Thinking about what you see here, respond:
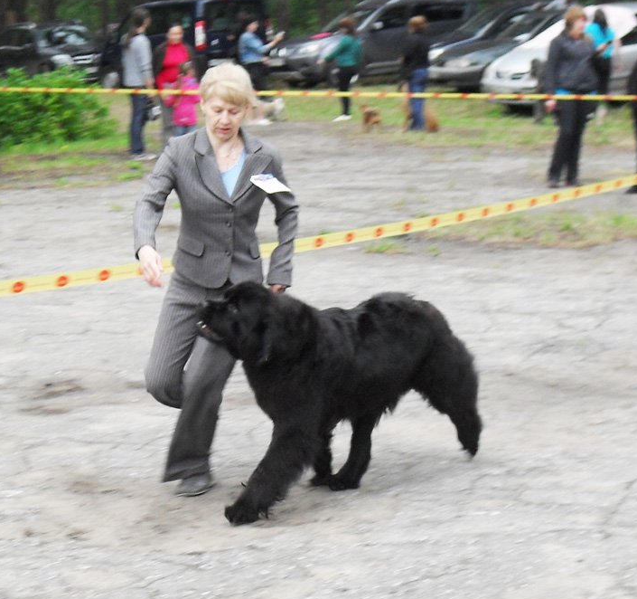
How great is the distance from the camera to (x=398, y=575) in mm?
4638

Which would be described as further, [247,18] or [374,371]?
[247,18]

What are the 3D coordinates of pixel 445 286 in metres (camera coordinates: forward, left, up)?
(9.94, -0.96, 0.10)

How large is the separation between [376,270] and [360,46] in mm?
12545

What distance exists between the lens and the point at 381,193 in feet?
48.7

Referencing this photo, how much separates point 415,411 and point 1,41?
2527 cm

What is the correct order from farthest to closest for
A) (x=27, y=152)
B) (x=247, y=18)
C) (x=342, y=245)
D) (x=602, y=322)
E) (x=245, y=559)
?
1. (x=247, y=18)
2. (x=27, y=152)
3. (x=342, y=245)
4. (x=602, y=322)
5. (x=245, y=559)

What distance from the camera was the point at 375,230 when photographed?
894 cm

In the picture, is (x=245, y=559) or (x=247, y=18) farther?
(x=247, y=18)

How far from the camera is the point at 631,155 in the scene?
17.4 meters

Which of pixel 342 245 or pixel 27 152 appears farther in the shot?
pixel 27 152

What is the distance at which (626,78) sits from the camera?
2193cm

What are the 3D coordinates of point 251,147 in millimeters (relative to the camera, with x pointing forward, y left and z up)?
(5550, 281, 639)

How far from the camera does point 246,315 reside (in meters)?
5.12

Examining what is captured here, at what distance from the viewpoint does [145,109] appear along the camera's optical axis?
17.8 m

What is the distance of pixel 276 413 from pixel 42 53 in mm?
24922

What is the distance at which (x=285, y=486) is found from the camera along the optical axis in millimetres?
5245

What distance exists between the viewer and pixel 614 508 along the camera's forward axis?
17.4ft

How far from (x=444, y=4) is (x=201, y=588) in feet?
88.6

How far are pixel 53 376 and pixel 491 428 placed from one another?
2681mm

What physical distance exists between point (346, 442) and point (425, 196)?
26.8 ft

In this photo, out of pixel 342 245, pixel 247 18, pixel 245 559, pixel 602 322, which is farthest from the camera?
pixel 247 18

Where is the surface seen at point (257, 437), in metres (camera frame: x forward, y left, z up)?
(6.60, 0.31, -0.69)
